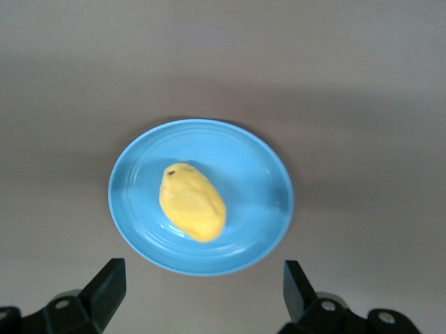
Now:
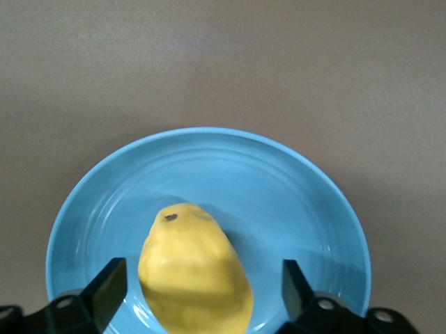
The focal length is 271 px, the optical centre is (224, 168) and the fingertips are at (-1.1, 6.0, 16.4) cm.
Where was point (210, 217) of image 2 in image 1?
[194, 168]
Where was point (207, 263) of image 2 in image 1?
[194, 193]
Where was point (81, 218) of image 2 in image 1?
[121, 180]
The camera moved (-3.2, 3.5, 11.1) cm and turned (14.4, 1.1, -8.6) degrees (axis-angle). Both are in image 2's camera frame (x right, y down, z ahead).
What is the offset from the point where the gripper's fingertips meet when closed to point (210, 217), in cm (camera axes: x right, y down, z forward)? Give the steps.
Same point in image 1: (194, 168)
Lens distortion: small
With the camera's turn undone = (194, 168) rotated by (-14.4, -1.1, 8.6) degrees = (183, 232)
Disparity in x = 183 − 210 = -27 px
Pixels from centre = 183 − 224 = -41 px
Depth = (focal length × move right − pixels from centre × move ahead) ÷ disparity = (271 × (-3.2) − (-41) × 11.1) ÷ (-27) = (-867.2 − (-455.1)) ÷ (-27) = -412.1 ÷ (-27) = 15.3 cm
Right of the camera = (x − centre x) × depth ÷ focal length = (210 − 224) × 15.3 ÷ 271 = -0.8 cm
Down from the camera = (y − centre y) × depth ÷ focal length = (217 − 168) × 15.3 ÷ 271 = 2.8 cm
Offset = (right, down, depth) − fingertips = (-0.8, 2.8, 15.3) − (-1.1, 6.0, 16.4) = (0.3, -3.2, -1.1) cm
Between the fingers? no
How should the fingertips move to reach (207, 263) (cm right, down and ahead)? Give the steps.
Same point in image 1: (194, 193)
Lens distortion: small
With the camera's turn undone = (194, 193) rotated by (-14.4, -1.1, 8.6) degrees = (178, 259)
Disparity in x = 178 − 207 = -29 px
Pixels from centre = 178 − 224 = -46 px
Depth = (focal length × move right − pixels from centre × move ahead) ÷ disparity = (271 × (-3.2) − (-46) × 11.1) ÷ (-29) = (-867.2 − (-510.6)) ÷ (-29) = -356.6 ÷ (-29) = 12.3 cm
Right of the camera = (x − centre x) × depth ÷ focal length = (207 − 224) × 12.3 ÷ 271 = -0.8 cm
Down from the camera = (y − centre y) × depth ÷ focal length = (263 − 168) × 12.3 ÷ 271 = 4.3 cm
Offset = (right, down, depth) − fingertips = (-0.8, 4.3, 12.3) − (-1.1, 6.0, 16.4) = (0.3, -1.7, -4.1) cm
Between the fingers? no
